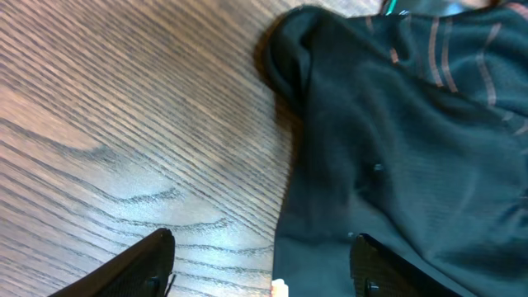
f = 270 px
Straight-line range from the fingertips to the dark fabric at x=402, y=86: 87 millimetres.
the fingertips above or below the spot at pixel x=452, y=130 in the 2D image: Below.
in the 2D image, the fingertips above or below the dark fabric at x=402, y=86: Below.
